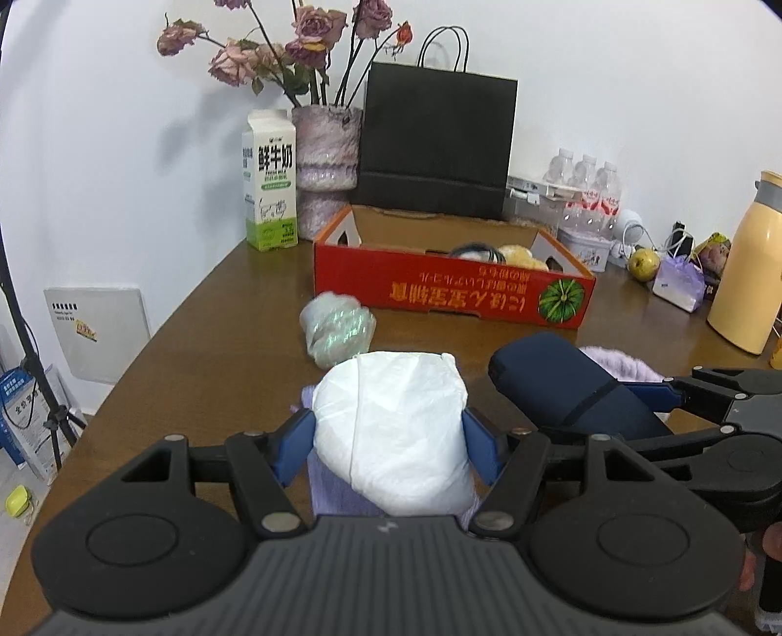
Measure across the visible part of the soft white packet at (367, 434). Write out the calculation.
Actual size ≈ 6.1 cm
Opposite edges: (315, 437), (462, 431)
Size in the image = √((462 - 315)² + (437 - 431)²) = 147 px
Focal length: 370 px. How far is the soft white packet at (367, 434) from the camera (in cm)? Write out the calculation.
Depth = focal length × actual size / size in the image = 370 × 6.1 / 147 = 15.4 cm
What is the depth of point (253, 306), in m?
0.399
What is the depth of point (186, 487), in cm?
6.8
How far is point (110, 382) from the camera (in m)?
0.896
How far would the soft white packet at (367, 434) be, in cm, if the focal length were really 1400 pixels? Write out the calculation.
Depth = focal length × actual size / size in the image = 1400 × 6.1 / 147 = 58.1 cm
